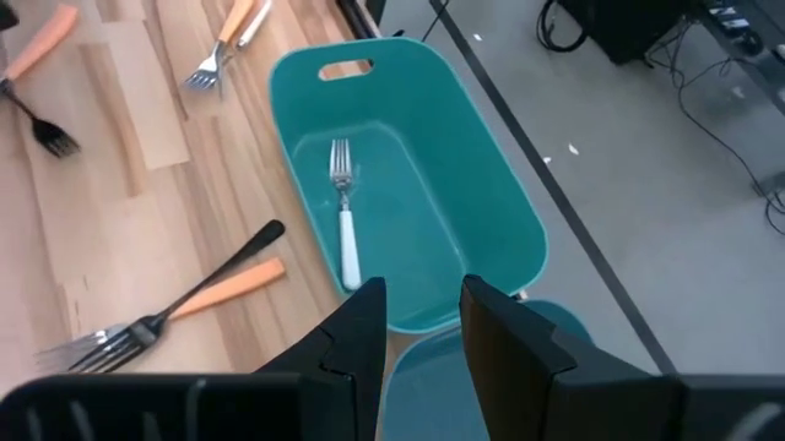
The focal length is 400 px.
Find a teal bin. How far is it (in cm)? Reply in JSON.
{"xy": [448, 226], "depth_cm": 46.4}
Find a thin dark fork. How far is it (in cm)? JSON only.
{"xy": [53, 139], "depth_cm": 38.6}
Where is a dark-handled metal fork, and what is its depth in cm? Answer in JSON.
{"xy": [137, 337], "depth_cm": 33.7}
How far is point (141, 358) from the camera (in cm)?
33.6
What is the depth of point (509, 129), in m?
1.759
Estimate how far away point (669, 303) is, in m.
1.608
